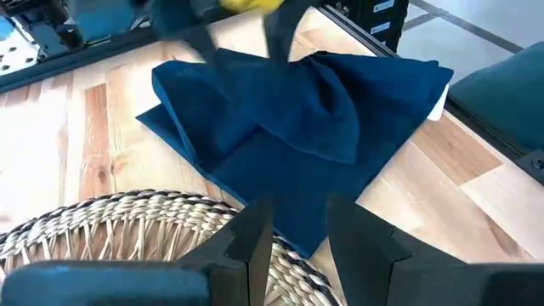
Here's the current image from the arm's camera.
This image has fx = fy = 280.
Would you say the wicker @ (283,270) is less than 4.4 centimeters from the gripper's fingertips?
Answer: no
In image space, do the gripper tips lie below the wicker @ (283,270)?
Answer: no
